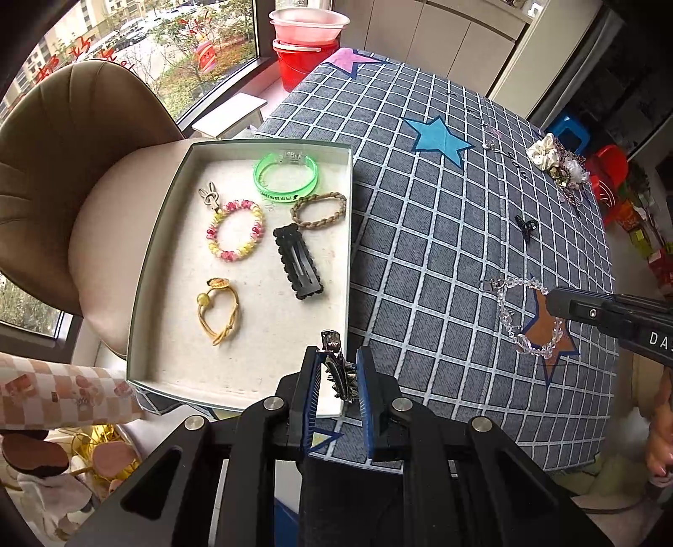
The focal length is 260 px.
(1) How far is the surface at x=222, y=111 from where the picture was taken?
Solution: Maybe 80.8 centimetres.
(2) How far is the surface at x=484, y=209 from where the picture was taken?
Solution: Maybe 31.7 centimetres.
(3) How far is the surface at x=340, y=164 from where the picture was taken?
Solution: Maybe 30.6 centimetres.
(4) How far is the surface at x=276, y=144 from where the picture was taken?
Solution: Maybe 27.5 centimetres.
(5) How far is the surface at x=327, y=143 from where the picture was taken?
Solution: Maybe 27.6 centimetres.
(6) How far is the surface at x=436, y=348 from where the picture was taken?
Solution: Maybe 25.4 centimetres.
